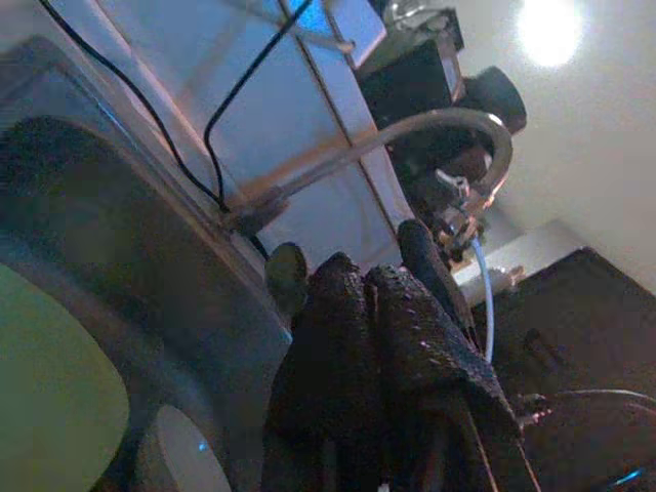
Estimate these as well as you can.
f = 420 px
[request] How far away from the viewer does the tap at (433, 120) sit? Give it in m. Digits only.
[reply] 0.469
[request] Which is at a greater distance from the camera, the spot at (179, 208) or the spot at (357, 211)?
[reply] spot at (357, 211)
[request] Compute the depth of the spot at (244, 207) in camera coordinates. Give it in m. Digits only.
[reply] 0.485
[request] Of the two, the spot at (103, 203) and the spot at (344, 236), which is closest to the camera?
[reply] spot at (103, 203)
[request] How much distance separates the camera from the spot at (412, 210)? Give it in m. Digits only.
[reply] 0.623
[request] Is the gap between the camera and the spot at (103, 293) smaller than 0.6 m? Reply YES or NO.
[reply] YES
